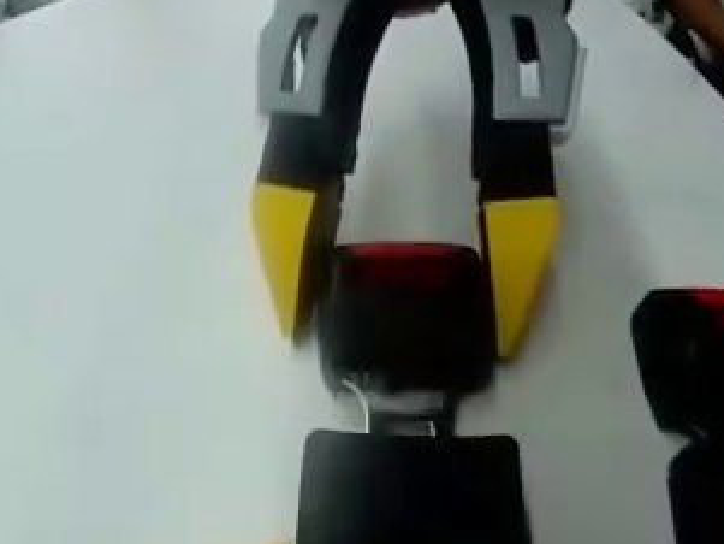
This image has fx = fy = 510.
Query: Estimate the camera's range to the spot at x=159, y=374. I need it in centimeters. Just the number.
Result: 16.2
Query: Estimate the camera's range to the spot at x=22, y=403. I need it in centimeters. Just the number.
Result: 15.6
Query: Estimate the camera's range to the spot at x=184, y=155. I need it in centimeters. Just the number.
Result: 24.8
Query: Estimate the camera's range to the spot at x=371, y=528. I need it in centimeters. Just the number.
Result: 9.6
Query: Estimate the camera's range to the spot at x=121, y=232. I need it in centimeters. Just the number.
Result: 21.2
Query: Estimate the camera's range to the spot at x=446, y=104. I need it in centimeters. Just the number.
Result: 26.7
